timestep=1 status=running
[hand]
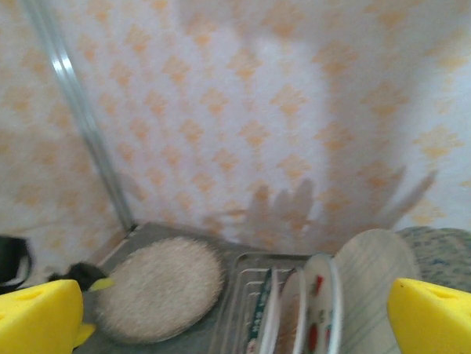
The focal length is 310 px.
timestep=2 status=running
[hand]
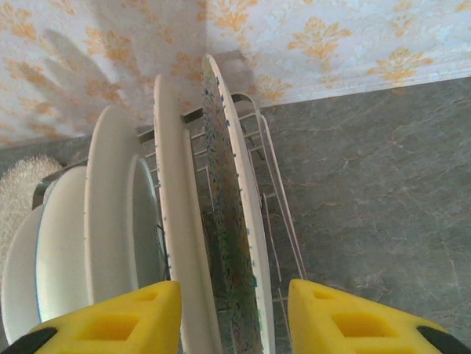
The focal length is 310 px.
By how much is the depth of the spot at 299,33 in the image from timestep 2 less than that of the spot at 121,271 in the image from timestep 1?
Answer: 40.4 centimetres
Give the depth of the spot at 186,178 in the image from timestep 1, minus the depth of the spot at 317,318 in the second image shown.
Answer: 63.7 centimetres
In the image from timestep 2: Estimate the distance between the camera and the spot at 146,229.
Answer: 24.3 centimetres
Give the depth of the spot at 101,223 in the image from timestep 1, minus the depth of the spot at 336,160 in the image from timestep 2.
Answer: 46.7 centimetres
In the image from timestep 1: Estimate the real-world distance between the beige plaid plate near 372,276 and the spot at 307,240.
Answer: 24.3 centimetres
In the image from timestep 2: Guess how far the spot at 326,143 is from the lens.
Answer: 36.3 centimetres
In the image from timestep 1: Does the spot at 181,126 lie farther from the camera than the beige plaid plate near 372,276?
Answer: yes
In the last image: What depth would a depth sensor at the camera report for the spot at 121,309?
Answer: 7.1 centimetres
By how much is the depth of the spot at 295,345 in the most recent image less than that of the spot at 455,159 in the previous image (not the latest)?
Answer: 34.7 centimetres
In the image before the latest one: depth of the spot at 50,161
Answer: 67.9 centimetres
